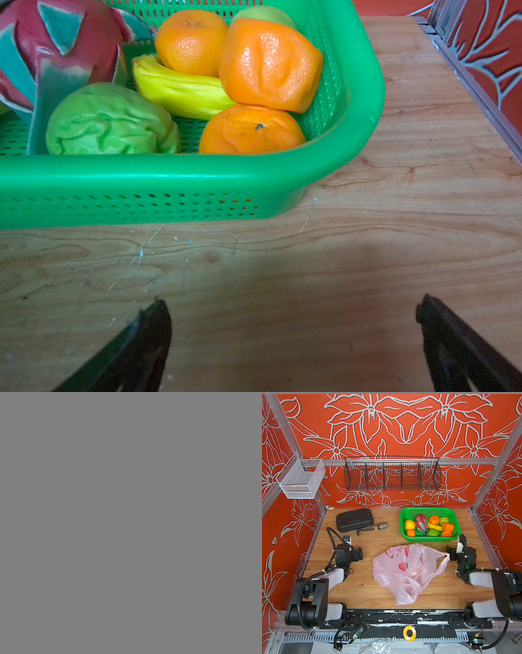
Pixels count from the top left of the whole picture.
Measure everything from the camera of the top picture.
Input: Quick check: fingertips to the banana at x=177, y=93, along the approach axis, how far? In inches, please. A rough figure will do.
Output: 6
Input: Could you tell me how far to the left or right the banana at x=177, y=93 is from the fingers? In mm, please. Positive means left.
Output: 104
